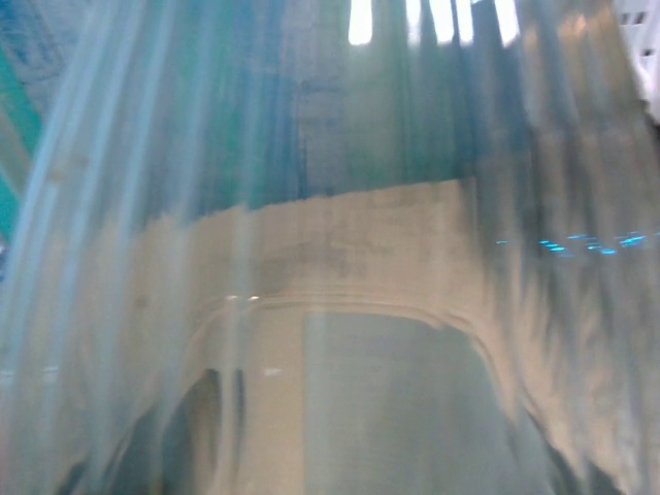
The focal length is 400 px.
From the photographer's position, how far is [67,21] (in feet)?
1.86

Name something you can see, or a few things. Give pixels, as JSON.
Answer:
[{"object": "clear bottle", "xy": [330, 258]}]

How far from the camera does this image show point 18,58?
1.958 ft

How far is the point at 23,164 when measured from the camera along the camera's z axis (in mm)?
667

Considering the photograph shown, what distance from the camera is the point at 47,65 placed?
1.969 feet

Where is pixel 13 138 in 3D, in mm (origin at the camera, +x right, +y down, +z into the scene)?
(-519, -178, 649)

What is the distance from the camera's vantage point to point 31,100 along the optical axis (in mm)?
629

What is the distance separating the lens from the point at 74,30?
1.882ft

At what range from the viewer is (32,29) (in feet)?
1.89

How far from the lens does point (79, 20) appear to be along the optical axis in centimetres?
56.6
